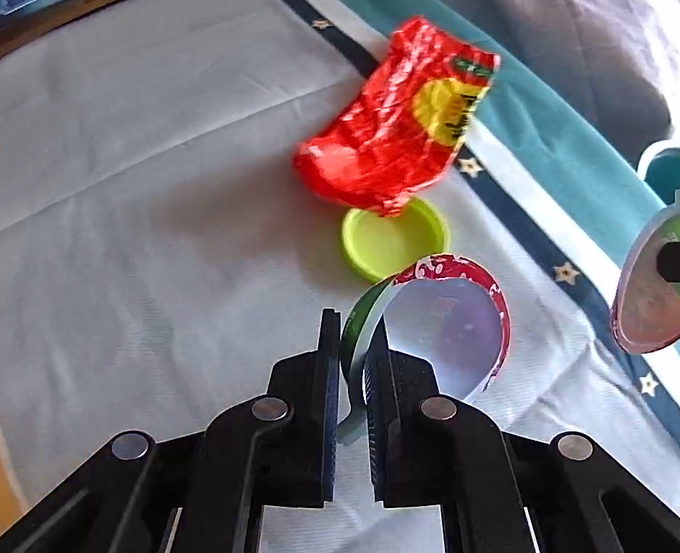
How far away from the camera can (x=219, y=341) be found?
21.3 centimetres

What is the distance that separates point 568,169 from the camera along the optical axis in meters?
0.278

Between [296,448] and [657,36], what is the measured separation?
2.020 feet

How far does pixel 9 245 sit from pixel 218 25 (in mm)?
240

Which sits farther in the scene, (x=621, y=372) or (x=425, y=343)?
(x=621, y=372)

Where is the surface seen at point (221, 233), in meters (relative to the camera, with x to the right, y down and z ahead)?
(-0.065, -0.023, 0.238)

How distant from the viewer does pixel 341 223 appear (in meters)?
0.247

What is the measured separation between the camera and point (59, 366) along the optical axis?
197mm

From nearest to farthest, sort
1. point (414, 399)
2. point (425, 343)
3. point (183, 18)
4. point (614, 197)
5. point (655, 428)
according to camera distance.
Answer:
point (414, 399) → point (425, 343) → point (655, 428) → point (614, 197) → point (183, 18)

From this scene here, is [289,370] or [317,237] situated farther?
[317,237]

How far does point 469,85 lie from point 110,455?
0.318 metres

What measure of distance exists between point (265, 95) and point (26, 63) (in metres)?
0.234

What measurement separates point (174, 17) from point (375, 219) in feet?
0.858

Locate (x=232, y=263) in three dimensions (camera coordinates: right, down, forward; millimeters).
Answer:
(-57, -6, 231)

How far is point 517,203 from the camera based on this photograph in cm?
26.1

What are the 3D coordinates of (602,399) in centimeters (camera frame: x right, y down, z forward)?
(14.5, 7.4, 21.1)

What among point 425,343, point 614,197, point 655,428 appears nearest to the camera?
point 425,343

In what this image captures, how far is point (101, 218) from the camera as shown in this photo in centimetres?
23.5

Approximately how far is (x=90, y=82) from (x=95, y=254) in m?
0.157

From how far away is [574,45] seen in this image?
0.415 meters

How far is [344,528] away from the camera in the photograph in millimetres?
179

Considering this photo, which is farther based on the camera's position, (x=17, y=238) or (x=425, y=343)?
(x=17, y=238)

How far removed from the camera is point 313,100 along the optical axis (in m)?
0.285
